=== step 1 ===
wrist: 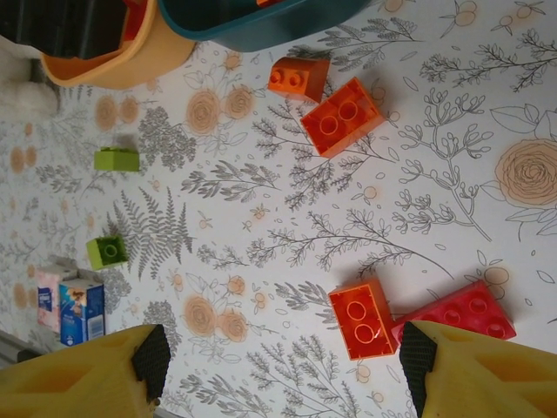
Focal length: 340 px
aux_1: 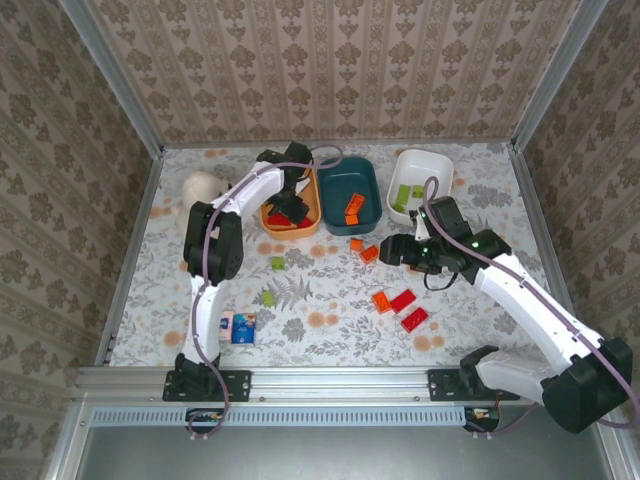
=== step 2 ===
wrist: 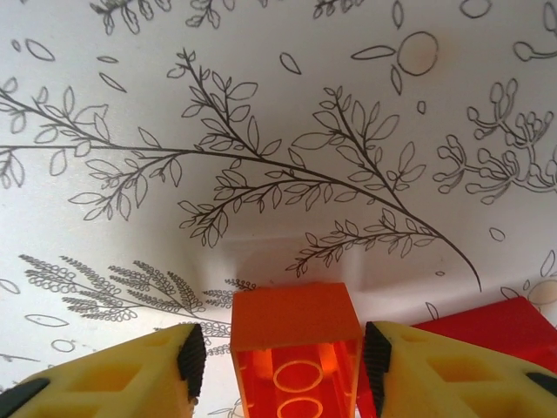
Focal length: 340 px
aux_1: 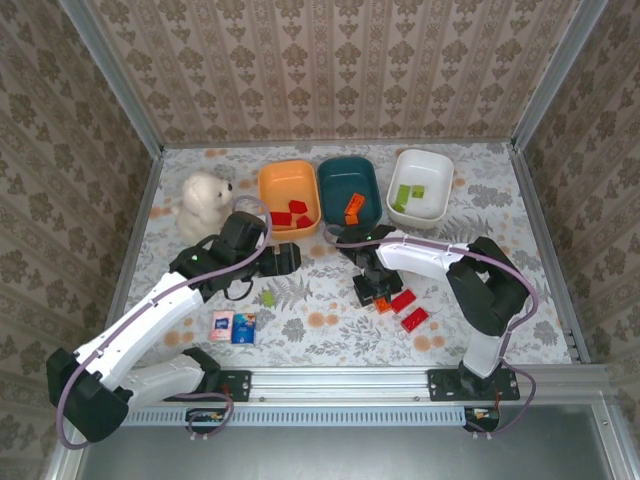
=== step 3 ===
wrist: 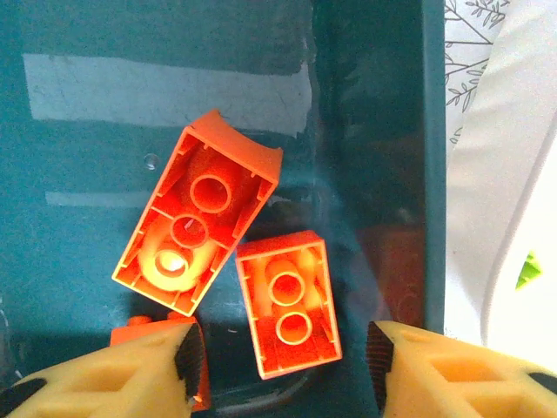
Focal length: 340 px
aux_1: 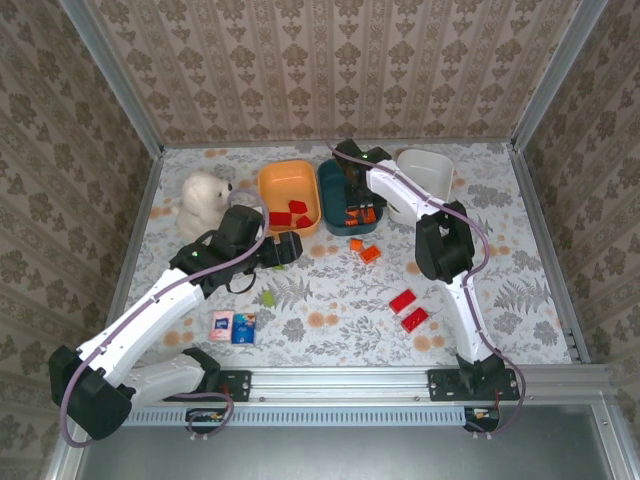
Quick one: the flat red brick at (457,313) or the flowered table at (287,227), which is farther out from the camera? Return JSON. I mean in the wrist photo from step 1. {"estimate": "flowered table"}
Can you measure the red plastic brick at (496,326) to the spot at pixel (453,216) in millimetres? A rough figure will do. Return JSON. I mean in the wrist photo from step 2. {"estimate_mm": 42}
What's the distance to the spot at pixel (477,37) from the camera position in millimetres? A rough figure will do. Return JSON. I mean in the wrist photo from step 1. {"estimate_mm": 207}
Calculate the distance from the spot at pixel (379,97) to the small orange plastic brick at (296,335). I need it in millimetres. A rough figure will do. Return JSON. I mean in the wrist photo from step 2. {"estimate_mm": 59}
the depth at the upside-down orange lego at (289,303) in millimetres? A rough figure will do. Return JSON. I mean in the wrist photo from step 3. {"estimate_mm": 126}
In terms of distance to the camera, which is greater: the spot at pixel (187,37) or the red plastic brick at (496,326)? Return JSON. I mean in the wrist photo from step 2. {"estimate": "red plastic brick at (496,326)"}
